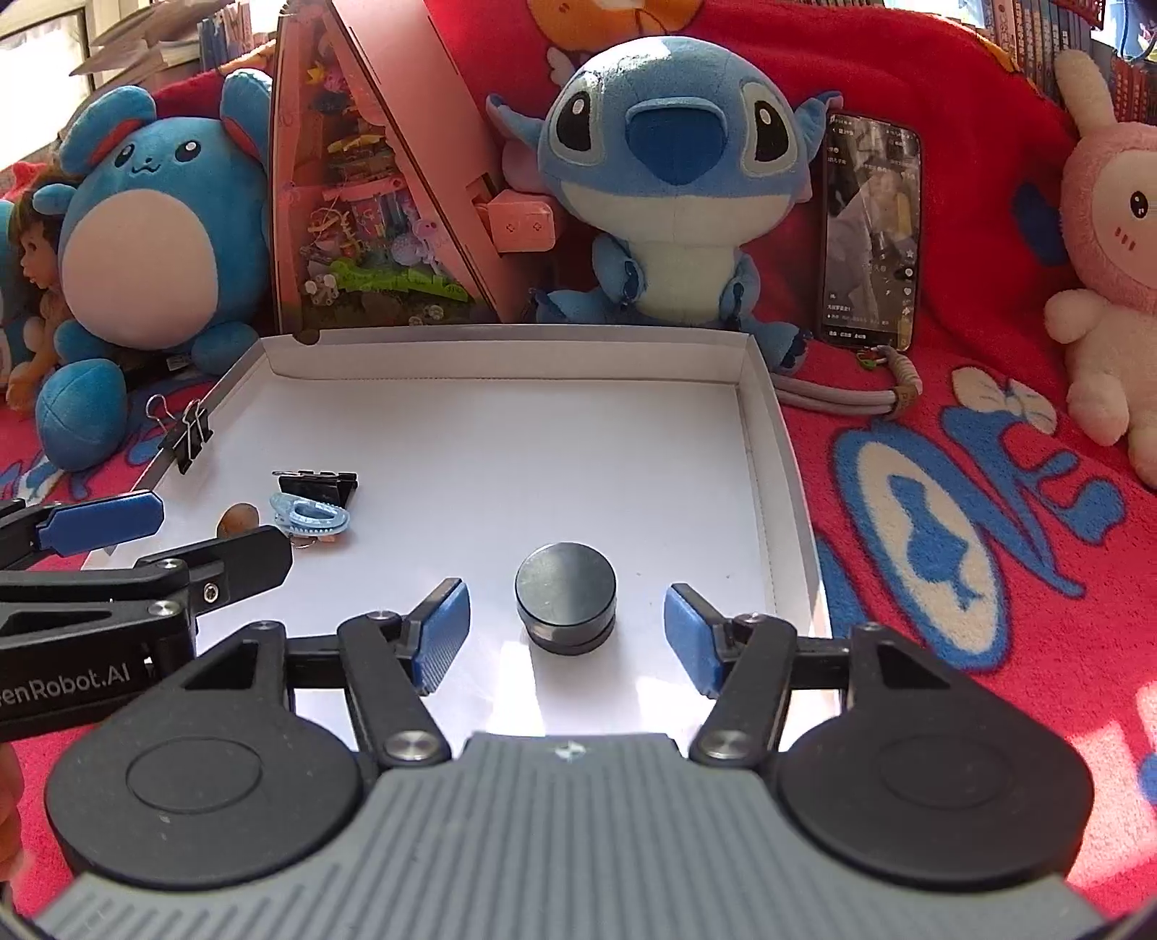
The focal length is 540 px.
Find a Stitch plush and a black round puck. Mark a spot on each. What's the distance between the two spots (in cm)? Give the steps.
Stitch plush: at (673, 181), depth ≈ 23.0 cm
Black round puck: at (565, 597), depth ≈ 16.9 cm
Difference in the image plane ≈ 18.4 cm
Depth difference = 23.0 - 16.9 = 6.1 cm
Distance = sqrt(difference in the image plane^2 + depth difference^2) = sqrt(18.4^2 + 6.1^2) = 19.4 cm
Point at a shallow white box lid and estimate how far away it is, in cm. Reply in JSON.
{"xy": [506, 348], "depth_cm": 28.8}
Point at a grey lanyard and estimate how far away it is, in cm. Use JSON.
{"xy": [847, 395], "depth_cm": 26.1}
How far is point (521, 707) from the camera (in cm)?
17.0
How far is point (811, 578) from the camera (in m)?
0.165
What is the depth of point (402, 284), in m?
0.311
